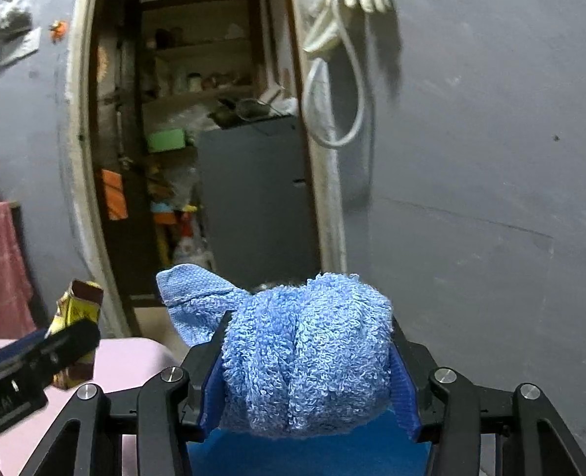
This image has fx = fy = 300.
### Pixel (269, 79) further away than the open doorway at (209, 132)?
yes

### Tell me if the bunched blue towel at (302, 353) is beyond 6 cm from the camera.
yes

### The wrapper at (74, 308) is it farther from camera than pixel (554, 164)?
no

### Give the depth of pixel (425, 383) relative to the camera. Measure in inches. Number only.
2.8

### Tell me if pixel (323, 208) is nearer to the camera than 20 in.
no

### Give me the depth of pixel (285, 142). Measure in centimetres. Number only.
118.7

